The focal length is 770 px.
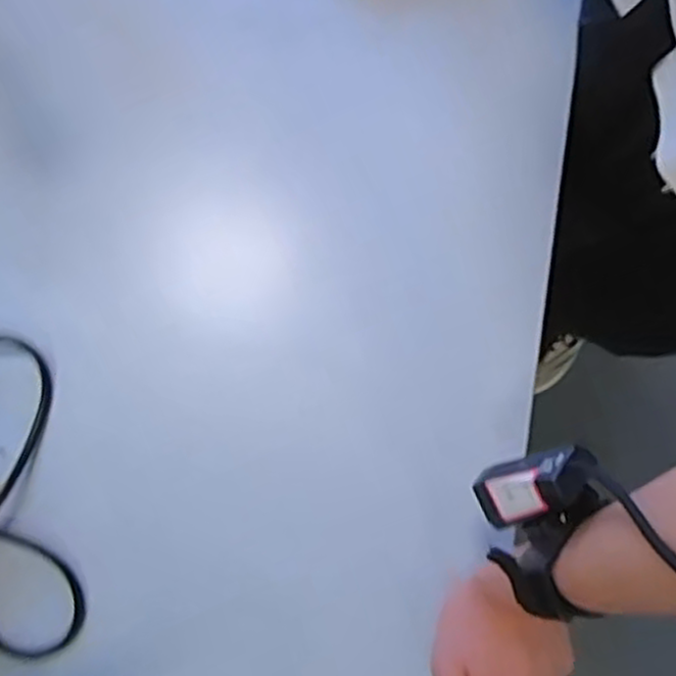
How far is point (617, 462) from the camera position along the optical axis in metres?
0.958

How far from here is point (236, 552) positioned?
51.9 cm

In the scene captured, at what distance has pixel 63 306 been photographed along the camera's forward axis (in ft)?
1.773

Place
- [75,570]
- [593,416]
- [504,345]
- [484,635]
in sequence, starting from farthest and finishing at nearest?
[593,416] > [504,345] > [75,570] > [484,635]

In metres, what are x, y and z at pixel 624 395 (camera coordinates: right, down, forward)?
(0.379, 0.078, 1.017)

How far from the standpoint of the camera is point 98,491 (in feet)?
1.687

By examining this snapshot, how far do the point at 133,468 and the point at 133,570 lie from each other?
69 millimetres

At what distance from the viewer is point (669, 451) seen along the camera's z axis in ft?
3.103

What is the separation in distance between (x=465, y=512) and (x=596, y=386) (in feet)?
1.877

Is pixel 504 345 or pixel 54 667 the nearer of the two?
pixel 54 667

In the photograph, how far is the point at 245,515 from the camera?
0.531 m

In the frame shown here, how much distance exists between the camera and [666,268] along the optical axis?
2.721ft

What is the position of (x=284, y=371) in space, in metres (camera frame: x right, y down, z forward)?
(-0.040, 0.025, 0.567)

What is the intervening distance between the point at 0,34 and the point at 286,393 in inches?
13.10

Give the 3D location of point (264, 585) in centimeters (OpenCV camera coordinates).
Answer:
(-4.9, 16.9, 51.2)

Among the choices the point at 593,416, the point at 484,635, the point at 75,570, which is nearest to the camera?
the point at 484,635

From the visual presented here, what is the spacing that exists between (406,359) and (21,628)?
315 mm

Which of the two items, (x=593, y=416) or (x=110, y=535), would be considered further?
(x=593, y=416)

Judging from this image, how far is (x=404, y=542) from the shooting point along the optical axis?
1.725 ft

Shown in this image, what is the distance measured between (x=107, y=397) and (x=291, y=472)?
140 millimetres

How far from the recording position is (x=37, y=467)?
50.3 centimetres

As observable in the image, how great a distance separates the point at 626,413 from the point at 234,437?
64.1 cm

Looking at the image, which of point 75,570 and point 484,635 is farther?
point 75,570
